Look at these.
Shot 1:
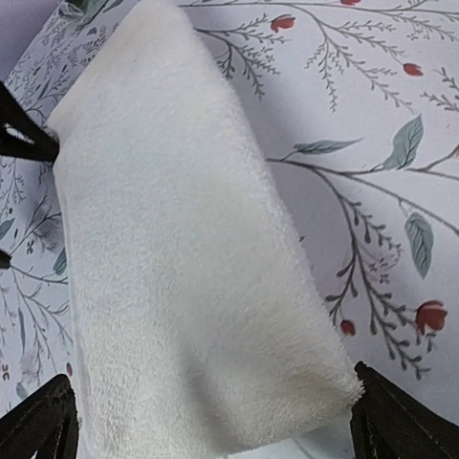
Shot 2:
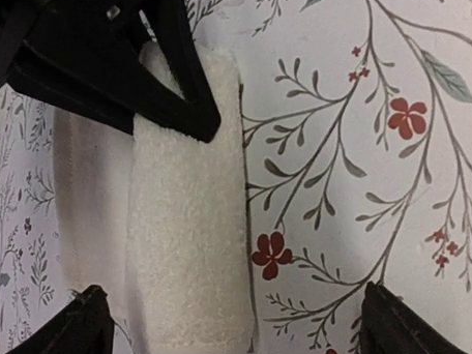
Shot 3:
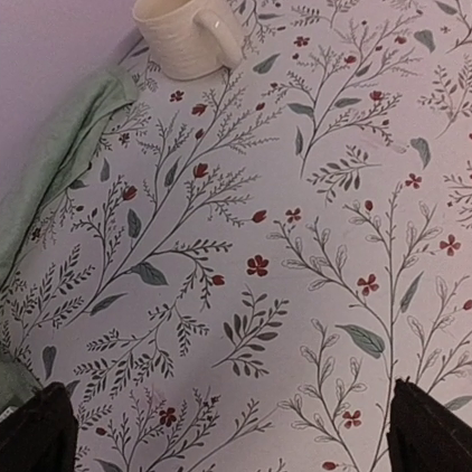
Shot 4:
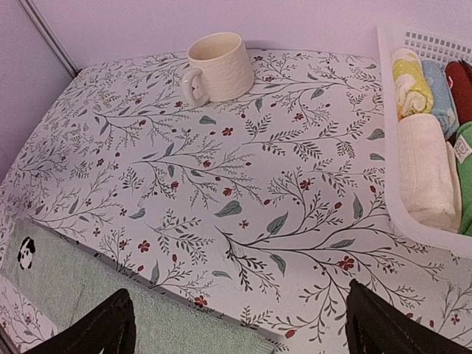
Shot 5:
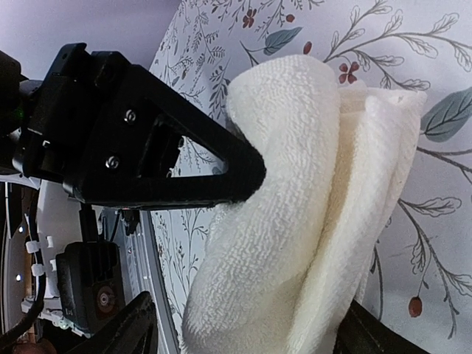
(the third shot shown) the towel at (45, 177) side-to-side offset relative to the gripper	Left: 0.200 m
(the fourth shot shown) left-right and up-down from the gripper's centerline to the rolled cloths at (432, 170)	Right: 0.196 m, up: 0.006 m
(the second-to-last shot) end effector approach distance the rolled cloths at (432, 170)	0.122 m
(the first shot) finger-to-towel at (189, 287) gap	0.047 m
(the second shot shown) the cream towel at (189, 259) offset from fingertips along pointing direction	0.025 m
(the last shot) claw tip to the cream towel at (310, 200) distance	0.052 m
